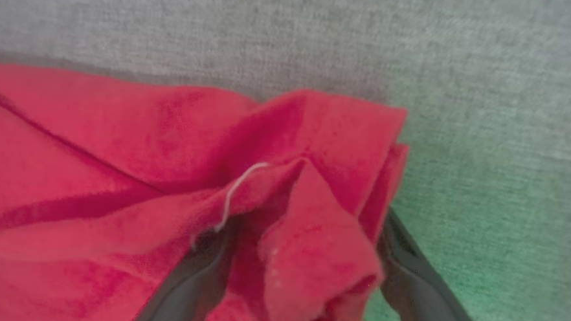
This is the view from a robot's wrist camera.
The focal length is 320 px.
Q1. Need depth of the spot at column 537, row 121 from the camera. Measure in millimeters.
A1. The depth is 79 mm.

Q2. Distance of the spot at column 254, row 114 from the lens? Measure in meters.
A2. I'd say 0.082 m.

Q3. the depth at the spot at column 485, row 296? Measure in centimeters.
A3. Around 9.1 cm.

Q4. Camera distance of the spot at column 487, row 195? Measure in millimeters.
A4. I'd say 85 mm.

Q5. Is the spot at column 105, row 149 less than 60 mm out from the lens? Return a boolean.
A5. false

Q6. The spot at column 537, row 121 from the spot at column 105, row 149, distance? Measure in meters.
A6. I'd say 0.118 m.

